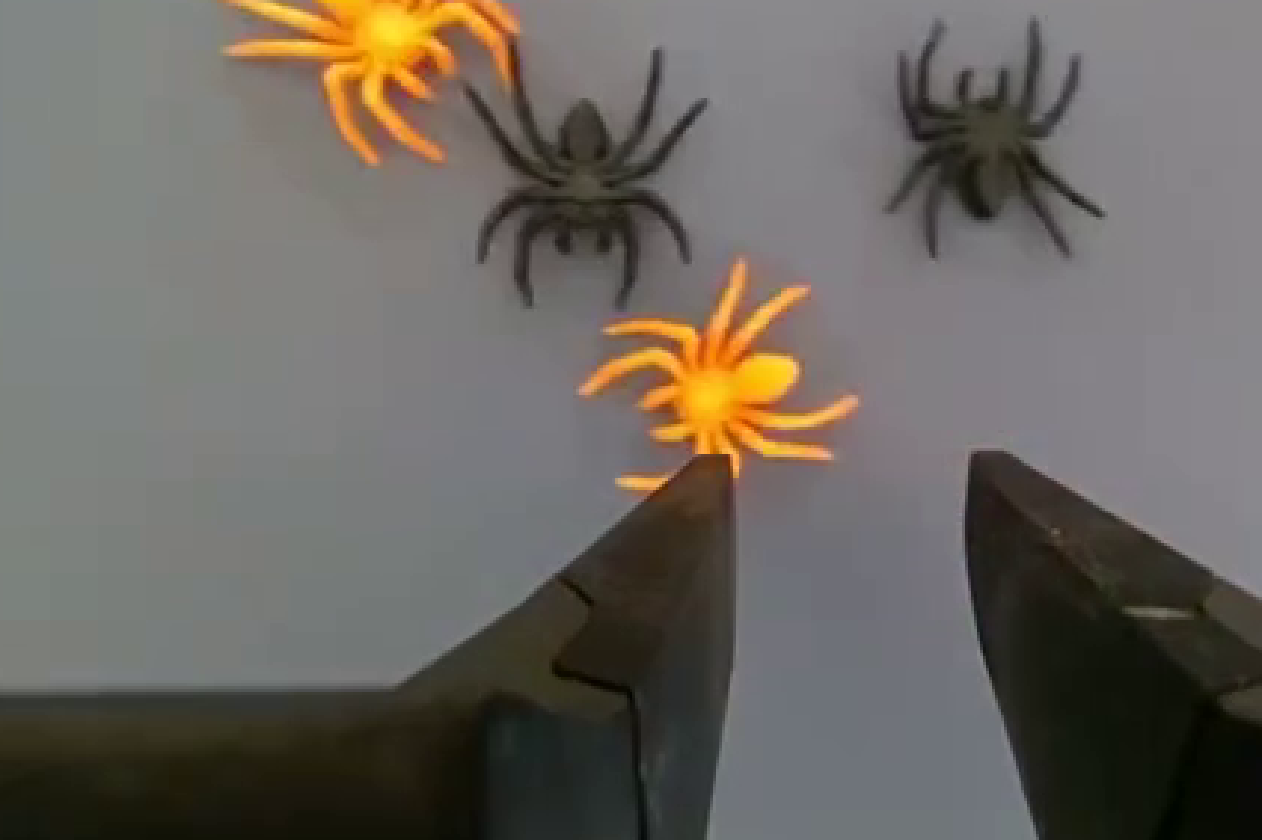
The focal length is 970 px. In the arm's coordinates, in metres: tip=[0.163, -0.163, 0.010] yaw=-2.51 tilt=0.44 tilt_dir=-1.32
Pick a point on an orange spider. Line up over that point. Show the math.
Orange spider: at (717, 393)
Going straight down, the gripper lands at: (815, 485)
Gap right in the picture ≈ -0.013 m
Gap up in the picture ≈ 0.012 m
Picture right, in the arm's axes = (cos(yaw), sin(yaw)) = (cos(-2.51), sin(-2.51)) = (-0.807, -0.590)
Picture up, in the arm's axes = (-sin(yaw), cos(yaw)) = (0.590, -0.807)
Move = gap right × picture right + gap up × picture up = -0.013 × (-0.807, -0.590) + 0.012 × (0.590, -0.807) = (0.018, -0.002) m
New position = tip + move = (0.163, -0.163) + (0.018, -0.002) = (0.181, -0.165) m
Length of the move = √(0.018² + (-0.002)²) = 0.018 m
Already lined up (within 0.02 m)? 0.018 < 0.02, so yes
